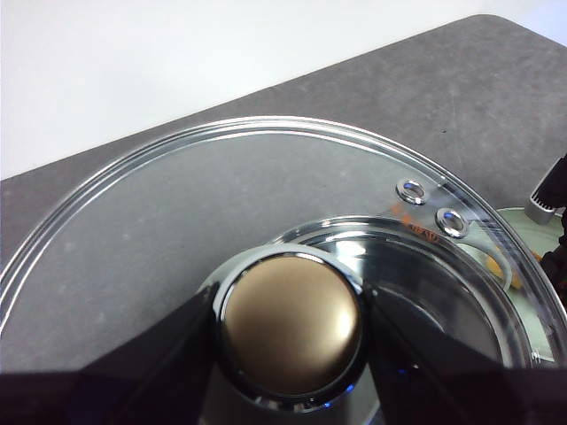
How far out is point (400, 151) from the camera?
0.653ft

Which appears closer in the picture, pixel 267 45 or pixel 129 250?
pixel 129 250

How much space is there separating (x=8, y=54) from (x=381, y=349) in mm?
671

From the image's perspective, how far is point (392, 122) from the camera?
2.280 ft

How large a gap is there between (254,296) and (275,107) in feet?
2.24

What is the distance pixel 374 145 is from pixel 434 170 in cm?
3.1

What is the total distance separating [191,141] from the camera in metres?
0.19

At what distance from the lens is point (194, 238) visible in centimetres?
17.7

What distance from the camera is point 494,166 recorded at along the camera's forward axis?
60.6 cm

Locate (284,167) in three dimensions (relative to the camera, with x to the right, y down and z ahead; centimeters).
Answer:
(-0.3, -2.2, 19.5)

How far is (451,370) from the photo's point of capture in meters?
0.08

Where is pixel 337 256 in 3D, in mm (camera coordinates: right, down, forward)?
(21, 19, 177)

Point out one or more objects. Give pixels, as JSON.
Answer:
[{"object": "glass lid", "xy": [151, 221]}]

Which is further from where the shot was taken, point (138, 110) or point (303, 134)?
point (138, 110)

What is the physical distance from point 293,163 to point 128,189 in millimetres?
77

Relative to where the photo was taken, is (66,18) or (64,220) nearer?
(64,220)

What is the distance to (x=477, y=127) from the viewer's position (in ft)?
2.19

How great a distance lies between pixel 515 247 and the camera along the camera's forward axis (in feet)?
0.57
